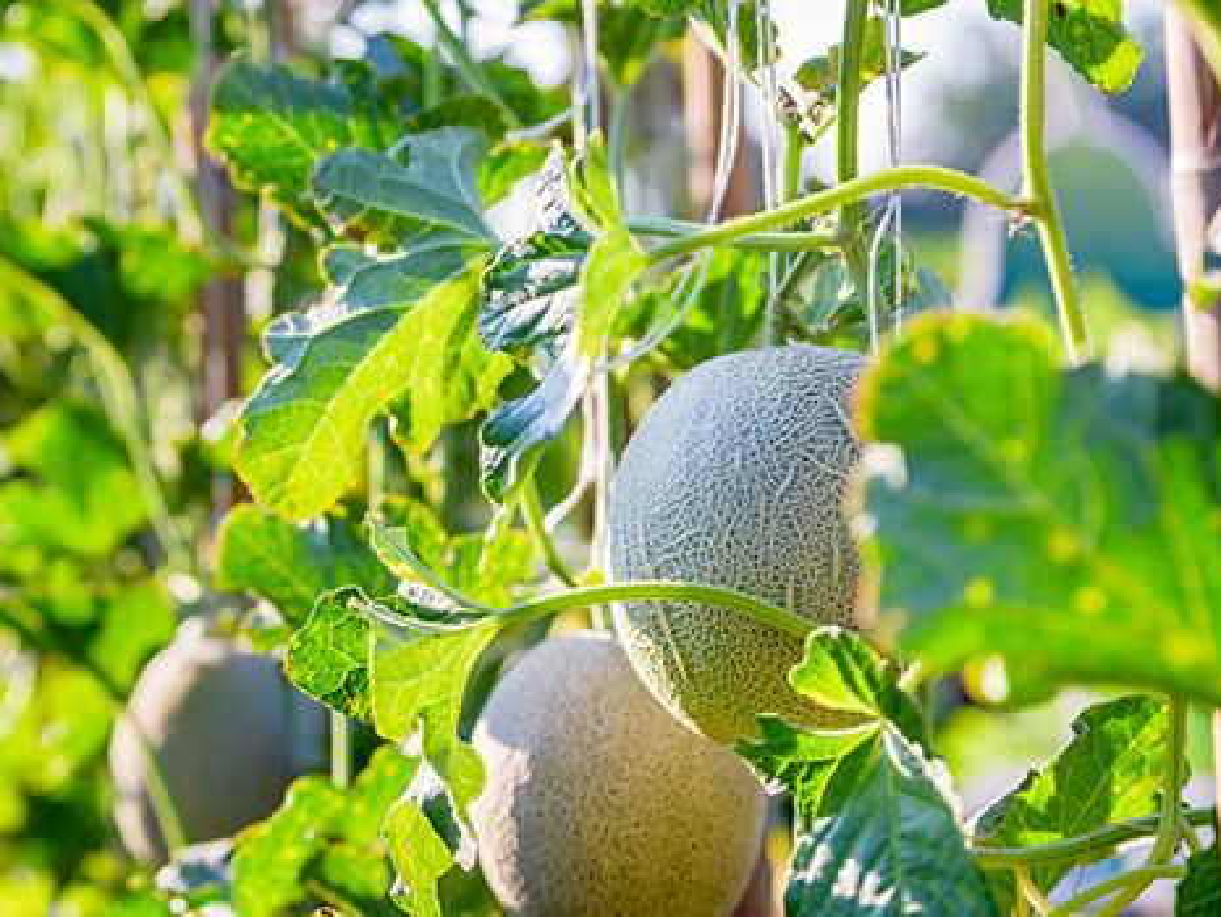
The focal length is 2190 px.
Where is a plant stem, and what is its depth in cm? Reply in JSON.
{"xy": [837, 200], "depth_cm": 74.1}
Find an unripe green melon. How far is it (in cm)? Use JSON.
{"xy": [740, 530], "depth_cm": 79.2}
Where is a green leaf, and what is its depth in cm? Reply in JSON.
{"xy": [378, 323], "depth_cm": 93.3}
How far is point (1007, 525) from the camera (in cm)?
58.5
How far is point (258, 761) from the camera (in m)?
1.286
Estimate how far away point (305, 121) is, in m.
1.063
